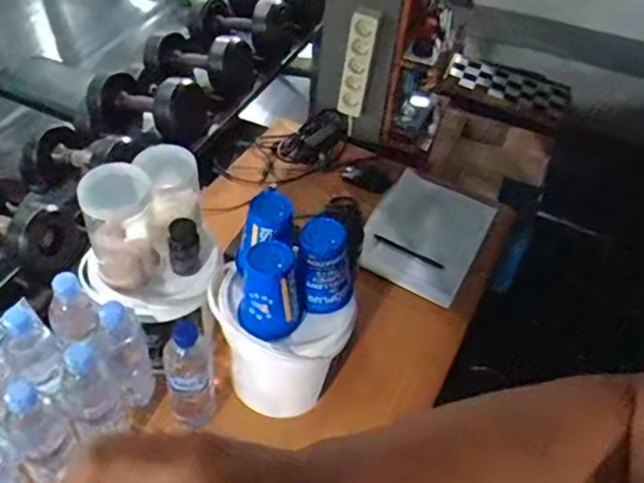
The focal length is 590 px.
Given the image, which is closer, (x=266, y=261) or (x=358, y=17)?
(x=266, y=261)

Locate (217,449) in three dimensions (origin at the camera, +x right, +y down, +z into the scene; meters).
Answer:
(-0.056, 0.110, 0.314)

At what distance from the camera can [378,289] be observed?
1.145 m

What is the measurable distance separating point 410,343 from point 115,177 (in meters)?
0.606

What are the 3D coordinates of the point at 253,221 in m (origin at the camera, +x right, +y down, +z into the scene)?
(-0.093, -0.027, 0.795)

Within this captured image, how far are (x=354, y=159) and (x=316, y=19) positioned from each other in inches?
37.39

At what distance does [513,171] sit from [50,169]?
5.522ft

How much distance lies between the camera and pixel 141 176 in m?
0.778

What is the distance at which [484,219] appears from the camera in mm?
1367

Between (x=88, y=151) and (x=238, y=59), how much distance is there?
1.573 ft

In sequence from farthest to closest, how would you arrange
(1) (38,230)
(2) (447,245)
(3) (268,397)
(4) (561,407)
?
(2) (447,245)
(1) (38,230)
(3) (268,397)
(4) (561,407)

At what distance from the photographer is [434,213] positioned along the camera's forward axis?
1338 millimetres

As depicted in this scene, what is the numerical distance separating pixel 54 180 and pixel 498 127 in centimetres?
168.5

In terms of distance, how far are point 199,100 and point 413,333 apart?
746 millimetres

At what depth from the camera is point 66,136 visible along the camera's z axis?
4.015 feet

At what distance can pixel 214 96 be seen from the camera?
1.506 m

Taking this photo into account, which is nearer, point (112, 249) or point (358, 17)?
point (112, 249)

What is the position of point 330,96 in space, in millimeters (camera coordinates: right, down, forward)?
(20, -368, 1491)

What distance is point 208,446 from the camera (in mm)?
311

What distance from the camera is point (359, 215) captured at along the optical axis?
1.319 m

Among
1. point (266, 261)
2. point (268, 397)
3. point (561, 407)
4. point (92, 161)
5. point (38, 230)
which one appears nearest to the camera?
point (561, 407)

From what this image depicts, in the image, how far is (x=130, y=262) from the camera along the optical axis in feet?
2.660

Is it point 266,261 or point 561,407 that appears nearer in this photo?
point 561,407
